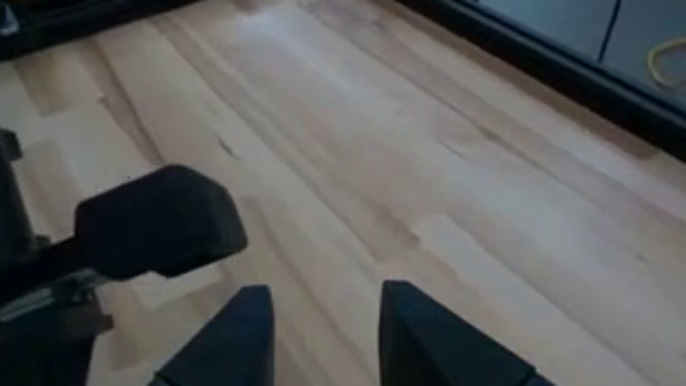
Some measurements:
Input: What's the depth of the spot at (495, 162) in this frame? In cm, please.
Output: 42.1
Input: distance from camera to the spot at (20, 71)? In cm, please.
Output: 51.5
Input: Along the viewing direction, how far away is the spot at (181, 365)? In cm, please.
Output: 7.5
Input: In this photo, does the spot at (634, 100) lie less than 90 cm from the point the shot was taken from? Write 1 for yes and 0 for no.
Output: 1
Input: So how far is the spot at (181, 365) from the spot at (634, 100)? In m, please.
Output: 0.409
